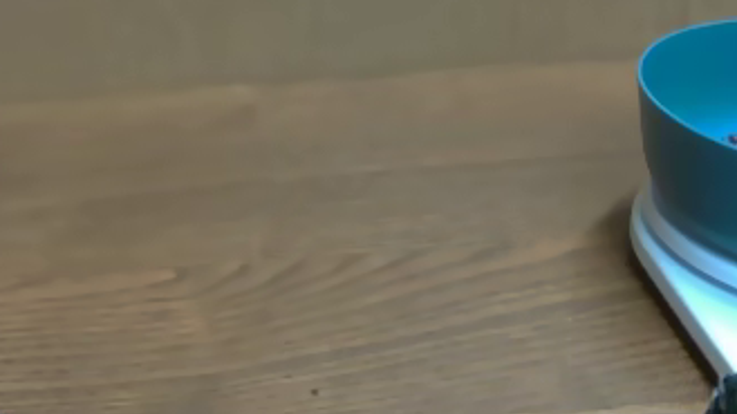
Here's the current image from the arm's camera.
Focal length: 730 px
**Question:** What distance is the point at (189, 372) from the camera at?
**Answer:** about 33.5 centimeters

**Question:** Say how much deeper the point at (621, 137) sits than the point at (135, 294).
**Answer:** about 11.1 centimeters

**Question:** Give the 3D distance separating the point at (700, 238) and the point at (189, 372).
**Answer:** about 23.8 centimeters

